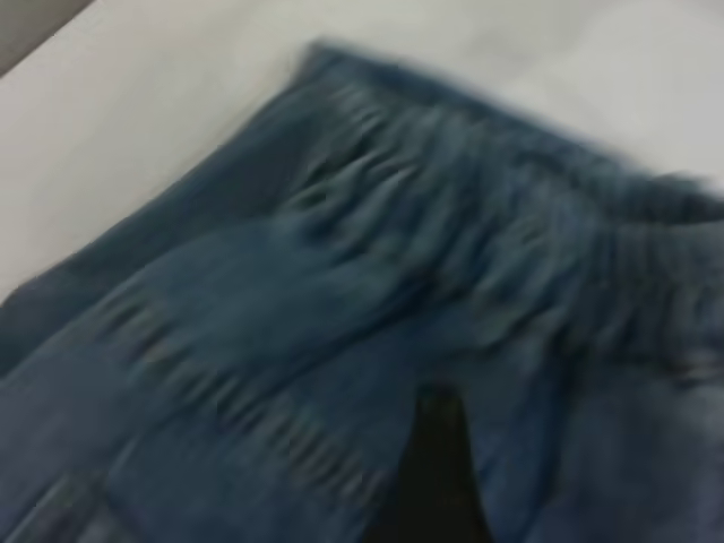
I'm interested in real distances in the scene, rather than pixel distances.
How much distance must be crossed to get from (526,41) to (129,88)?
160 mm

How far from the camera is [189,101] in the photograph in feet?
0.898

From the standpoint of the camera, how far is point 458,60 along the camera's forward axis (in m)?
0.282

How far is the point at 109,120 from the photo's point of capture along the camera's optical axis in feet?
0.886

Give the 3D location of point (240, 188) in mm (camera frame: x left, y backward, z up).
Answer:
(49, -265, 35)

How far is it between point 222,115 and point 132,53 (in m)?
0.044

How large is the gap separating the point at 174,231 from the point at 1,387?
0.257ft

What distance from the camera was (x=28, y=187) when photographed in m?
0.261

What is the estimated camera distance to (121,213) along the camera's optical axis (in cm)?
26.1

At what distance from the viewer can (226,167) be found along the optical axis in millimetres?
268

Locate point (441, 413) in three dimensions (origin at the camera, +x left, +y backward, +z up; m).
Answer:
(-0.012, -0.113, -0.022)

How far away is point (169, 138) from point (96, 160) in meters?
0.028

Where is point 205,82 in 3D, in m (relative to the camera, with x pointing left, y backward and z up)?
(0.065, -0.276, 0.078)

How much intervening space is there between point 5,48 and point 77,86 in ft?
0.114

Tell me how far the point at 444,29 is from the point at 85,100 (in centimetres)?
14.5

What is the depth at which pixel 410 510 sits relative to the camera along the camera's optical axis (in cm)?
8.7

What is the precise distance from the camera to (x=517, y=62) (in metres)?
0.282

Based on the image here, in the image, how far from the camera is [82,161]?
10.43 inches
